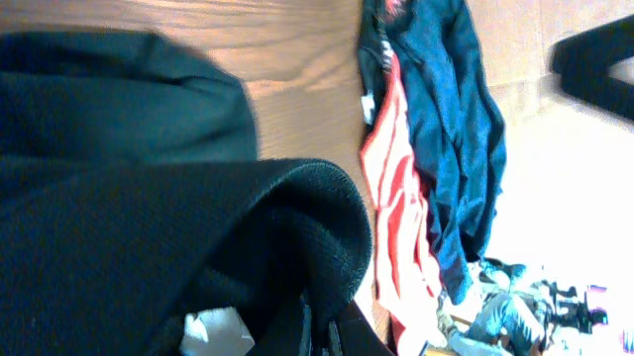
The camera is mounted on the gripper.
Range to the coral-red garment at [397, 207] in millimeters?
457

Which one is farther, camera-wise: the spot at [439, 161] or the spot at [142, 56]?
spot at [439, 161]

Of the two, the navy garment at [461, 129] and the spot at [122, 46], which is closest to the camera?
spot at [122, 46]

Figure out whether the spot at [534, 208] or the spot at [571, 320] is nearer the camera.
spot at [534, 208]

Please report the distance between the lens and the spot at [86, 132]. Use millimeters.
169

